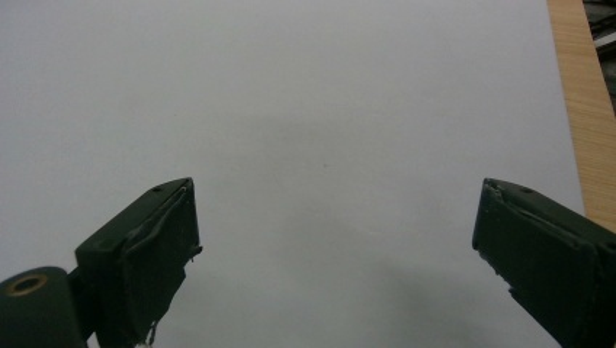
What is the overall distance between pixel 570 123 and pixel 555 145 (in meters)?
0.020

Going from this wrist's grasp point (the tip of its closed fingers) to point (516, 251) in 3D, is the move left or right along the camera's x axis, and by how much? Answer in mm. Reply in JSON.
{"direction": "right", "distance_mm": 44}

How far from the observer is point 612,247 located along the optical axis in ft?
0.198

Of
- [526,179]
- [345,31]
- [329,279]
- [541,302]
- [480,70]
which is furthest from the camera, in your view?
[345,31]

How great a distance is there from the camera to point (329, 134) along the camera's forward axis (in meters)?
0.168

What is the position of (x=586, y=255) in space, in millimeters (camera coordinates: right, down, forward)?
(54, 16, 61)

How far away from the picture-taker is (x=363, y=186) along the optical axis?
0.497 feet

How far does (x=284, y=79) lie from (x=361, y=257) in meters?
0.115

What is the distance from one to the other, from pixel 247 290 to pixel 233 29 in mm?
177

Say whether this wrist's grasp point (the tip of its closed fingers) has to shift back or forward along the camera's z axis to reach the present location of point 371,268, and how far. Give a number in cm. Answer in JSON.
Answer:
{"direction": "forward", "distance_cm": 1.9}

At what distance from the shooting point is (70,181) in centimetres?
15.8

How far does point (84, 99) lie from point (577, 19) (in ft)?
1.137

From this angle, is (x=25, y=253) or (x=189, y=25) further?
(x=189, y=25)

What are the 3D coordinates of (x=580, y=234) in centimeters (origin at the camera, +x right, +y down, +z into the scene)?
(5.6, 1.2, 6.4)

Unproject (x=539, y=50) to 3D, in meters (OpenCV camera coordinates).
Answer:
(0.148, -0.079, 0.200)

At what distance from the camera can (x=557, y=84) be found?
0.601ft

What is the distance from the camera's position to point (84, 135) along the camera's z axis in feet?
0.568

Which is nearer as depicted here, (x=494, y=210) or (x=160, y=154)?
(x=494, y=210)

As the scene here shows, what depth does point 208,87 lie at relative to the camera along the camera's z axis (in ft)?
0.623

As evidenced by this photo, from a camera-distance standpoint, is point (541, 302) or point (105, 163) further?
point (105, 163)

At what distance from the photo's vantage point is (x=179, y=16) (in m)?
0.231

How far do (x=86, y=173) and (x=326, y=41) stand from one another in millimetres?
161

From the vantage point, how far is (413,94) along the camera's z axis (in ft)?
0.595

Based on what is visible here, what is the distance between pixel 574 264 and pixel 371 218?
8.4 cm

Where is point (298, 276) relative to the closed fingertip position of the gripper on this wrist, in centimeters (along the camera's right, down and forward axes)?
(-1.3, 3.6, 1.8)

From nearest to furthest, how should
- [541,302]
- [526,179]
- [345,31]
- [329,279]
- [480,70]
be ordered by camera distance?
[541,302]
[329,279]
[526,179]
[480,70]
[345,31]

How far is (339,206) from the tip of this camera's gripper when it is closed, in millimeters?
36
